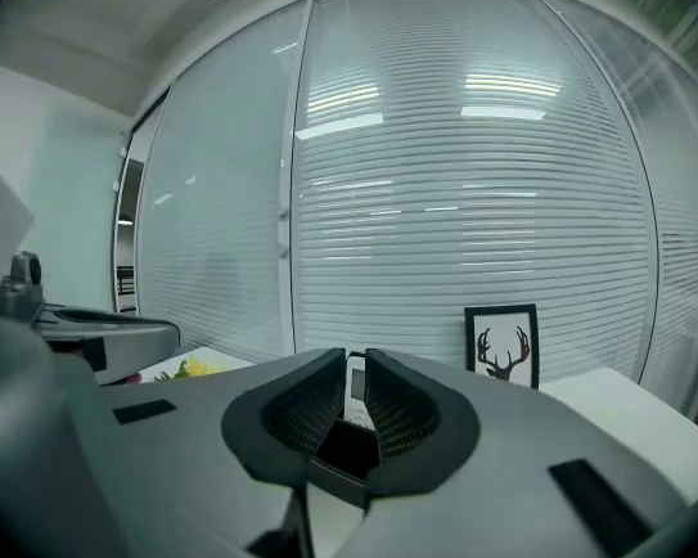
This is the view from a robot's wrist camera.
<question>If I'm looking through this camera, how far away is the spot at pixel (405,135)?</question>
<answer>Depth: 38.7 centimetres.</answer>
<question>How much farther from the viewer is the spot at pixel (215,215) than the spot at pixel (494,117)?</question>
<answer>Around 24.9 centimetres, I think.</answer>
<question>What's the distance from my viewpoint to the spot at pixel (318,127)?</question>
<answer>Maybe 44.2 centimetres.</answer>
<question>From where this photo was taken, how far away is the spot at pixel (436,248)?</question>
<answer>Roughly 40.2 centimetres from the viewpoint.</answer>
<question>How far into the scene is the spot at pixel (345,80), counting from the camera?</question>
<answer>Approximately 40.4 centimetres.</answer>
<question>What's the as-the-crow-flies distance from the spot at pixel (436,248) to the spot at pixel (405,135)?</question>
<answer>roughly 28.7 centimetres</answer>
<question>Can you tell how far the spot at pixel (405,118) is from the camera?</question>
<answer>That's 38.0 centimetres.</answer>
